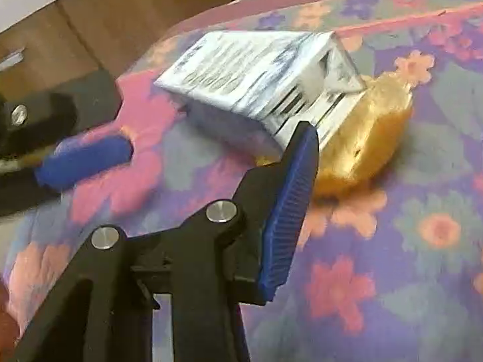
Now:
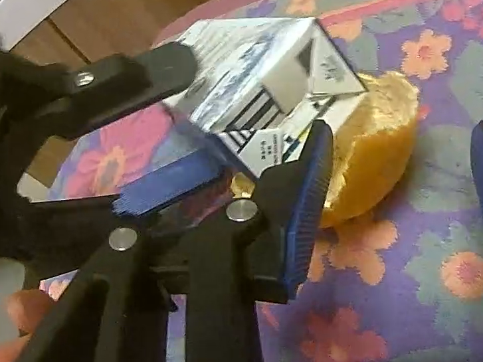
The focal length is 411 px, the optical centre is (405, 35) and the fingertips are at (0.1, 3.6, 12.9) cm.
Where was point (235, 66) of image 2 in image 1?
[270, 68]
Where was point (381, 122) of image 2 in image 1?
[377, 113]
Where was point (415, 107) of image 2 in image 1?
[407, 102]
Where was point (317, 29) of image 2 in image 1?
[333, 42]
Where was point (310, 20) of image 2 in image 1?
[328, 34]
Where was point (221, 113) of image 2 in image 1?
[266, 102]
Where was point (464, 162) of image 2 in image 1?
[441, 151]
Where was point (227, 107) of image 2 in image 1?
[270, 98]
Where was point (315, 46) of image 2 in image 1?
[331, 54]
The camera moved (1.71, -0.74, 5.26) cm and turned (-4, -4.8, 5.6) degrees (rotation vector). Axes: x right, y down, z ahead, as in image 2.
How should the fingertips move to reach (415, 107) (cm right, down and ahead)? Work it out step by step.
In image 1: (407, 102)
Lens distortion: small
With the camera's turn undone = (407, 102) rotated by (4, 4.8, -5.6) degrees = (446, 71)
Disparity in y = 71 - 107 = -36 px
Pixels from centre = 71 - 35 = 36 px
Depth = (focal length · move down - pixels from centre · move ahead) / disparity = (411 · (-0.74) - 36 · 5.26) / (-36) = (-304.14 - 189.36) / (-36) = -493.5 / (-36) = 13.7 cm
Right of the camera = (x - centre x) · depth / focal length = (415 - 405) · 13.7 / 411 = 0.3 cm
Down from the camera = (y - centre y) · depth / focal length = (107 - 35) · 13.7 / 411 = 2.4 cm
Offset = (right, down, depth) - fingertips = (0.3, 2.4, 13.7) - (0.1, 3.6, 12.9) = (0.2, -1.2, 0.8) cm
Is that point where the fingertips would close? maybe
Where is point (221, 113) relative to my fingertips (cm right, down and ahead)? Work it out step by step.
In image 1: (266, 102)
Lens distortion: too large to triangulate
Depth by eye ≈ 11.5 cm
Right of the camera ≈ -5.6 cm
Down from the camera ≈ 2.4 cm
Offset = (right, down, depth) - fingertips = (-5.6, 2.4, 11.5) - (0.1, 3.6, 12.9) = (-5.7, -1.2, -1.4) cm
Is that point where the fingertips would close? no
